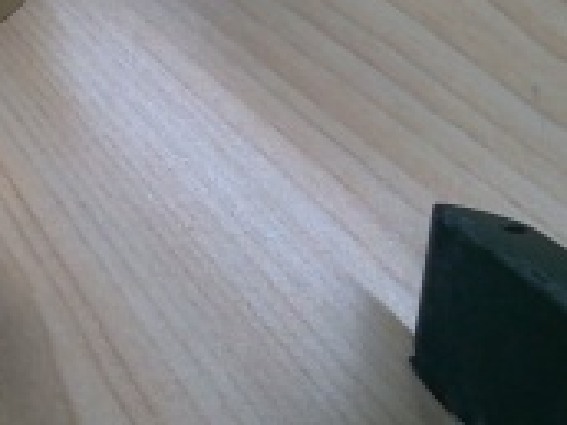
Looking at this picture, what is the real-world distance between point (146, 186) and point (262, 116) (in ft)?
0.082

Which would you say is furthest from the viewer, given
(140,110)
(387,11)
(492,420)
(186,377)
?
(387,11)

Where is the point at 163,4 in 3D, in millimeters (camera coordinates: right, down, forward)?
(-23, -41, 138)

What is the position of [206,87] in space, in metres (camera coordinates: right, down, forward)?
(-0.014, -0.023, 0.130)

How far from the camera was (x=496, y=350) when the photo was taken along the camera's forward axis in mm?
82

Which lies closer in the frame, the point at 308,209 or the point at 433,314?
the point at 433,314

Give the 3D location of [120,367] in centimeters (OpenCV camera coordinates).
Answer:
(-2.4, 2.3, 10.2)

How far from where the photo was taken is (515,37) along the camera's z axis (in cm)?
14.8

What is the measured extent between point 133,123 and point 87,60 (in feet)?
0.055

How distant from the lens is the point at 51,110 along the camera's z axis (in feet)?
0.398

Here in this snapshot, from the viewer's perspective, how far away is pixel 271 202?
0.121 meters

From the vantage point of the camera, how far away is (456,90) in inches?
5.47

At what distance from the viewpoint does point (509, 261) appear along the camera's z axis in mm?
80

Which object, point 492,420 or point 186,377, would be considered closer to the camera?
point 492,420

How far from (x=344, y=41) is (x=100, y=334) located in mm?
73

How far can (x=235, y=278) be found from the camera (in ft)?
0.369

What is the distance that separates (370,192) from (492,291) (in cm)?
4.5

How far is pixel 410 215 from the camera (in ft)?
0.407

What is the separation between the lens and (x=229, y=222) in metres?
0.117

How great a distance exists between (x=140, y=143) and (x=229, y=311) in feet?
0.110

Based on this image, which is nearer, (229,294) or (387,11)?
(229,294)

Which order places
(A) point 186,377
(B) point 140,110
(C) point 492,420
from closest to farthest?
(C) point 492,420
(A) point 186,377
(B) point 140,110
